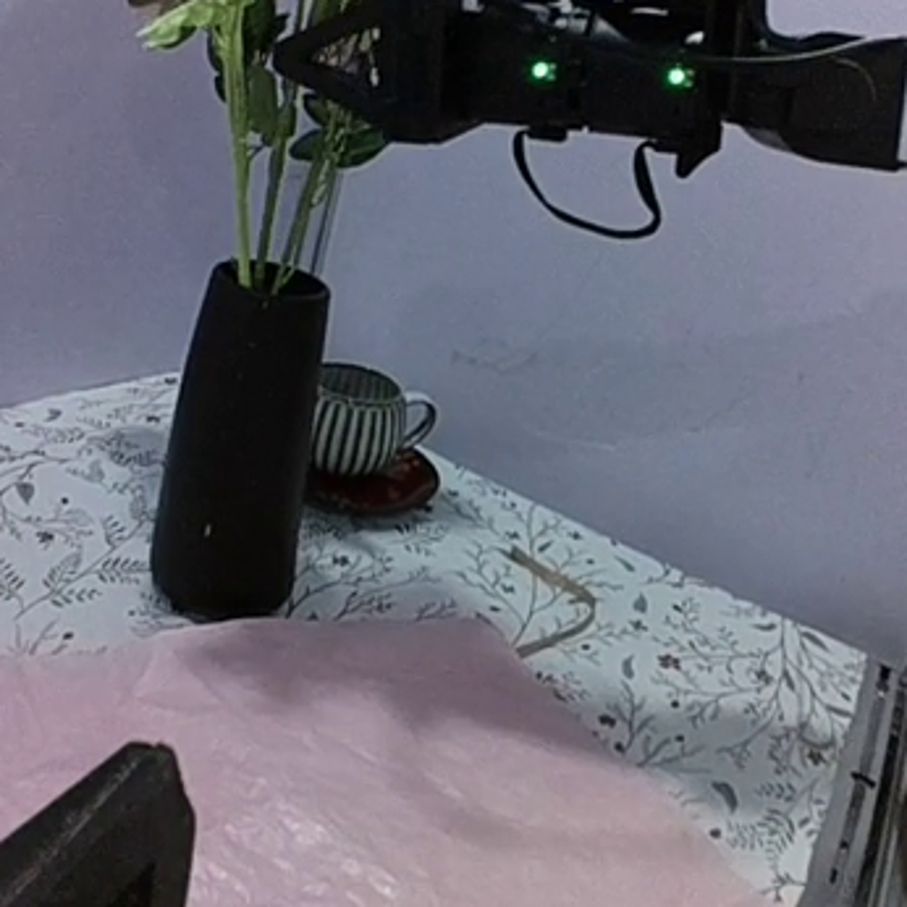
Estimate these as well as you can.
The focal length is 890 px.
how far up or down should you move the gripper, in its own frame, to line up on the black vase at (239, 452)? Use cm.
17.4 down
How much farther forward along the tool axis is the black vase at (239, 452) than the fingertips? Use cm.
35.1
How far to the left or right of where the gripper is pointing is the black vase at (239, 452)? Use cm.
17.3 to the left
